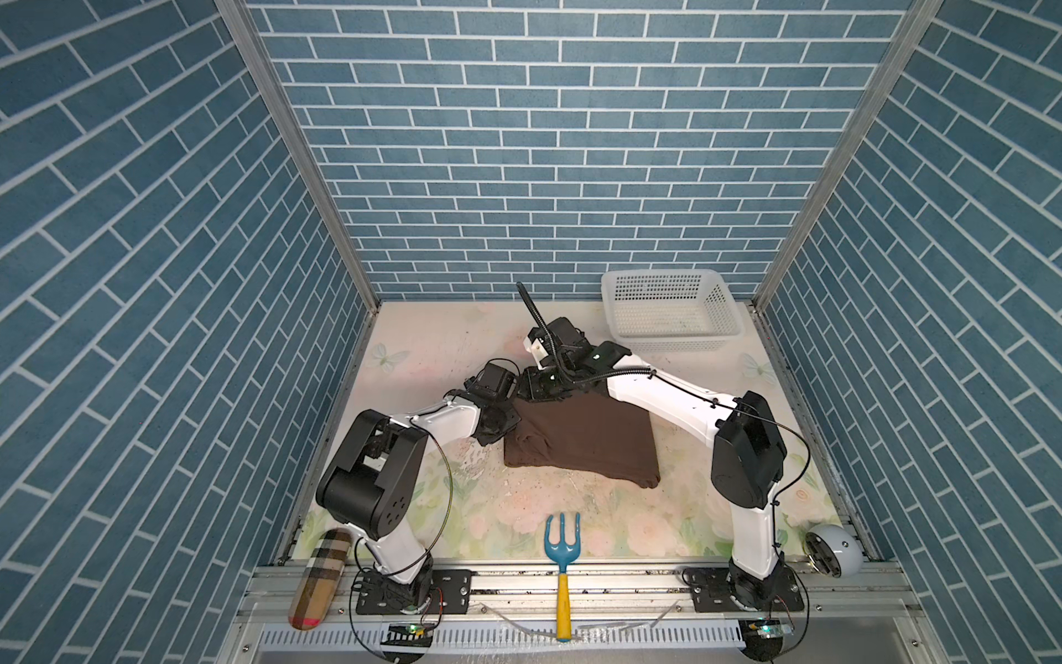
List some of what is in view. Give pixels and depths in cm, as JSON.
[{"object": "brown tinted plastic cup", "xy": [319, 582], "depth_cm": 73.4}, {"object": "teal garden fork yellow handle", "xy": [563, 553], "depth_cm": 79.8}]
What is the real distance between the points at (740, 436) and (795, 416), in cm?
65.5
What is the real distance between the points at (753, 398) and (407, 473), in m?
0.442
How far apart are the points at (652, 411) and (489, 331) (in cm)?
67.9
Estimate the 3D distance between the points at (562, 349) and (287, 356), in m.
0.613
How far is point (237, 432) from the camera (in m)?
0.730
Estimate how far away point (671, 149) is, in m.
0.917
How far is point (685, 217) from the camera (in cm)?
104.5
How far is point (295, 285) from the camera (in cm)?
90.9
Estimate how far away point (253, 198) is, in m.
0.775
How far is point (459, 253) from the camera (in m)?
1.136
